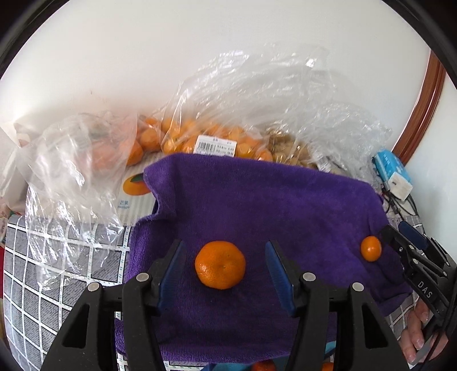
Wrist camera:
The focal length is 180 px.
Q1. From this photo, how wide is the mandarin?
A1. about 0.042 metres

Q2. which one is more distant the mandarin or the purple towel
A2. the purple towel

